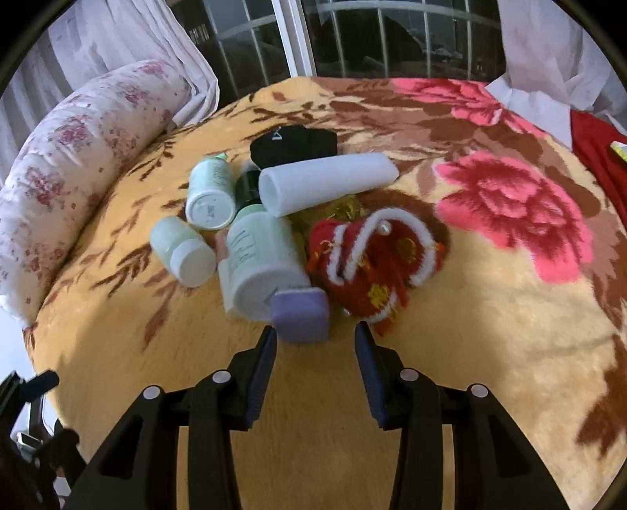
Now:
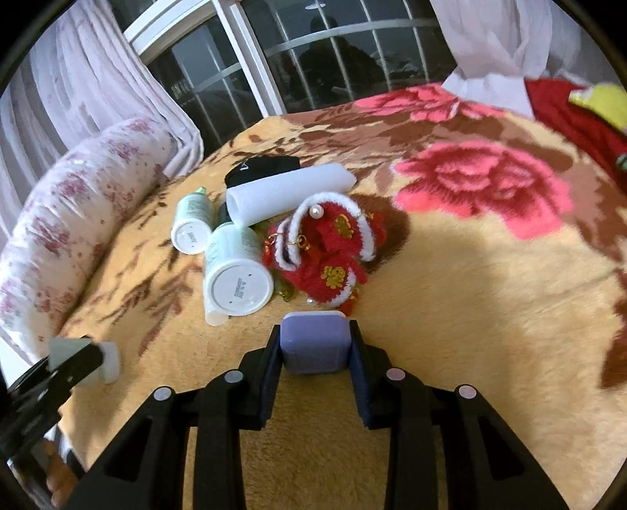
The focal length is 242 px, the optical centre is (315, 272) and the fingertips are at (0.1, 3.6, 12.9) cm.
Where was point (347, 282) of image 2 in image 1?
[388, 301]
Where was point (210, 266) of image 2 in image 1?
[245, 265]
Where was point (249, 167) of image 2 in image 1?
[282, 137]
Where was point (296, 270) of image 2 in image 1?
[344, 284]
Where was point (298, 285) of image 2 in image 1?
[339, 296]
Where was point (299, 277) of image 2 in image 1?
[345, 291]
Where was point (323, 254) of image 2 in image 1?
[374, 271]
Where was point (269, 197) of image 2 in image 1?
[311, 186]
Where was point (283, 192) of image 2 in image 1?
[326, 181]
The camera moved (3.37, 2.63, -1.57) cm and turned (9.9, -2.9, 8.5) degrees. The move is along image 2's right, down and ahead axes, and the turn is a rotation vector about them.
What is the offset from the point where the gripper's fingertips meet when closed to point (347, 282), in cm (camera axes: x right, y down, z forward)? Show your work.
Match in image 1: (388, 301)
Lens distortion: small
Without the rotation = (388, 301) rotated by (-9.9, 2.9, -8.5) degrees = (411, 333)
Parallax in x = 411 − 347 = 64 px
Pixels from centre = 411 − 315 = 96 px
Depth = (focal length × move right − pixels from centre × move ahead) / parallax = (242 × 3.37 − 96 × (-1.57)) / 64 = (815.54 − (-150.72)) / 64 = 966.26 / 64 = 15.1 cm
Right of the camera = (x − centre x) × depth / focal length = (347 − 315) × 15.1 / 242 = 2.0 cm
Down from the camera = (y − centre y) × depth / focal length = (282 − 272) × 15.1 / 242 = 0.6 cm
Offset = (right, down, depth) − fingertips = (2.0, 0.6, 15.1) − (0.1, 3.6, 12.9) = (1.9, -3.0, 2.2) cm
Between the fingers? no
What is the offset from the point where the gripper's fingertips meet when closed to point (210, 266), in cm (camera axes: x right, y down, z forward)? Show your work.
Match in image 1: (245, 265)
Lens distortion: small
Without the rotation = (245, 265) rotated by (-9.9, 2.9, -8.5) degrees = (260, 316)
Parallax in x = 260 − 210 = 50 px
Pixels from centre = 260 − 315 = -55 px
Depth = (focal length × move right − pixels from centre × move ahead) / parallax = (242 × 3.37 − (-55) × (-1.57)) / 50 = (815.54 − 86.35) / 50 = 729.19 / 50 = 14.6 cm
Right of the camera ≈ -6.8 cm
Down from the camera ≈ -0.3 cm
Offset = (right, down, depth) − fingertips = (-6.8, -0.3, 14.6) − (0.1, 3.6, 12.9) = (-6.9, -3.9, 1.7) cm
Between the fingers? no
